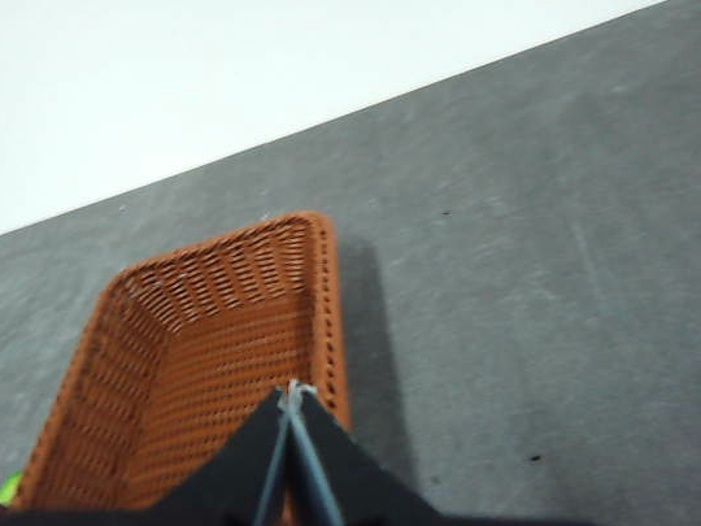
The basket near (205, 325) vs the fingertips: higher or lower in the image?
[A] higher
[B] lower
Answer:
[A]
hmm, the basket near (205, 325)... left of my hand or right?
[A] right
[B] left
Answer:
[B]
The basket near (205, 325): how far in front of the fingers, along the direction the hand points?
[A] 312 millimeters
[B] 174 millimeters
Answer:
[A]
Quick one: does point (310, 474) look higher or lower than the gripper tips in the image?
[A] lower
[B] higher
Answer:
[A]
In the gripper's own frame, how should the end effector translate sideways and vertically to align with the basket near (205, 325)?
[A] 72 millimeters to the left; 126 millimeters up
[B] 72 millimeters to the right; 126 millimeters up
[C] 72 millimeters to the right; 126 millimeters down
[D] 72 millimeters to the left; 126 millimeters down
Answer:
[D]
